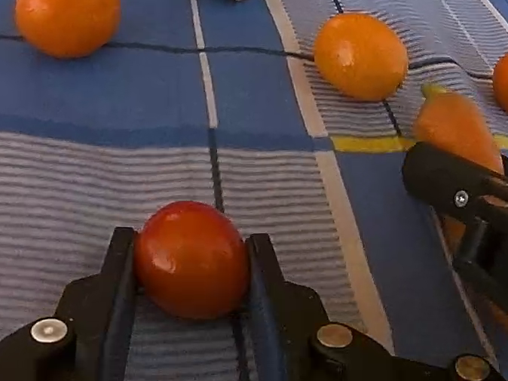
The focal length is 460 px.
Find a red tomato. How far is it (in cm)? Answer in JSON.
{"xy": [191, 256], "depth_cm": 10.3}
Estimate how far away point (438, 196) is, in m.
0.13
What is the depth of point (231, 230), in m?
0.11
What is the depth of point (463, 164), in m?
0.13
